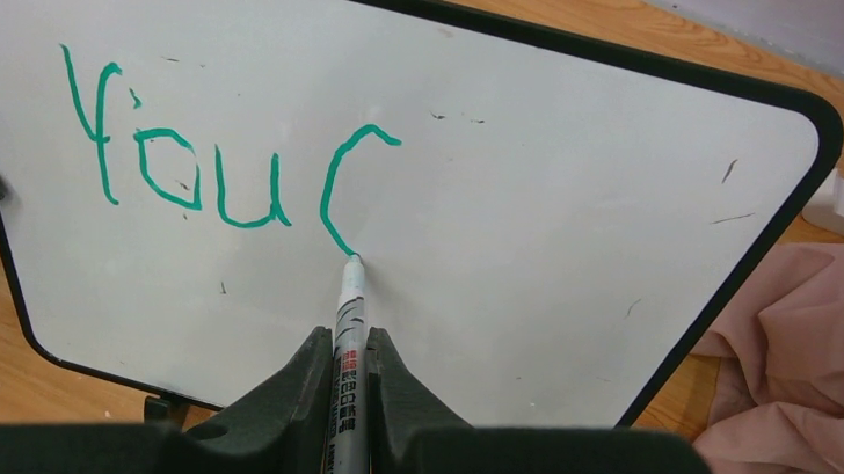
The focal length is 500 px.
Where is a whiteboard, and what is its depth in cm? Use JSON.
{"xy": [555, 188], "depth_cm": 16.4}
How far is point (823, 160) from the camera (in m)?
0.15
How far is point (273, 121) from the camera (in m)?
0.17
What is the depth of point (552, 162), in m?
0.16
